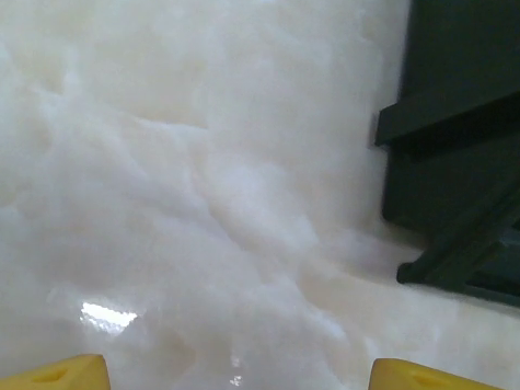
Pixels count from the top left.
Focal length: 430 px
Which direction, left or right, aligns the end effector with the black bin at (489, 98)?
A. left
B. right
B. right
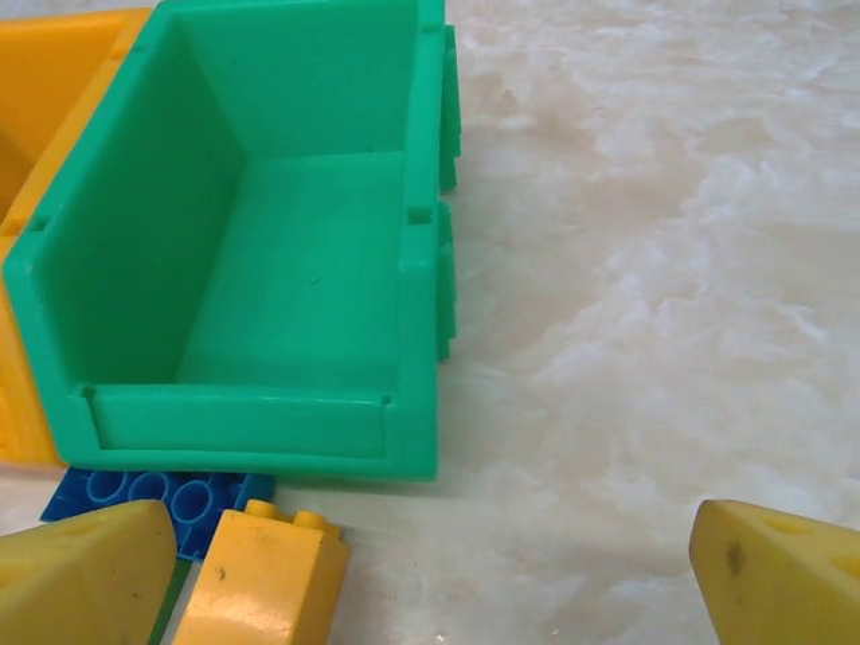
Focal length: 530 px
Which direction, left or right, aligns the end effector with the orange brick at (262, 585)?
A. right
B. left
B. left
